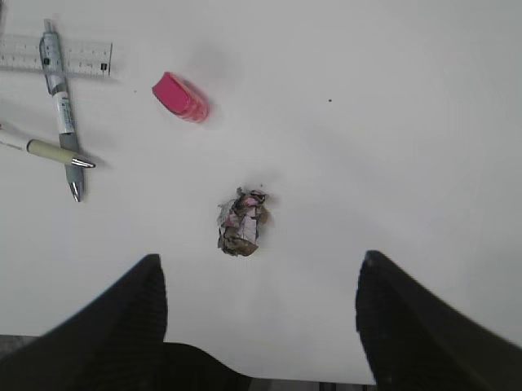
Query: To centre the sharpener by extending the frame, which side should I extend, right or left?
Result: left
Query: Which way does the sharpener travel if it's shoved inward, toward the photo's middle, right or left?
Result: right
